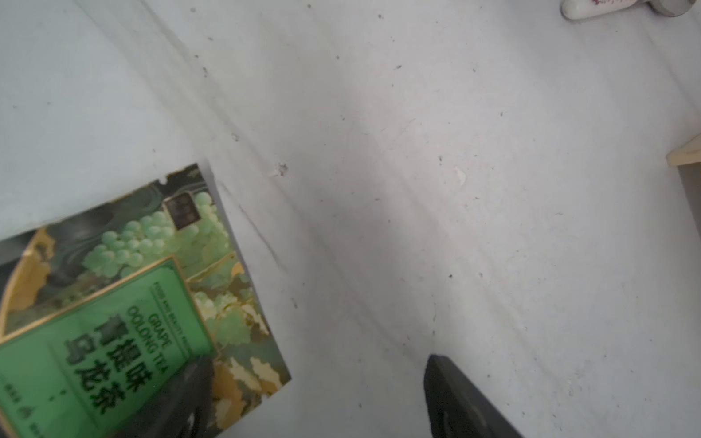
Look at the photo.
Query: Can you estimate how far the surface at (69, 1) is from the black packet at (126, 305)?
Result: around 9 centimeters
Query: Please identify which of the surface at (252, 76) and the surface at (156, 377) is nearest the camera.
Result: the surface at (156, 377)
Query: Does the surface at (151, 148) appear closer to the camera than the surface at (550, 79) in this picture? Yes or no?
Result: yes
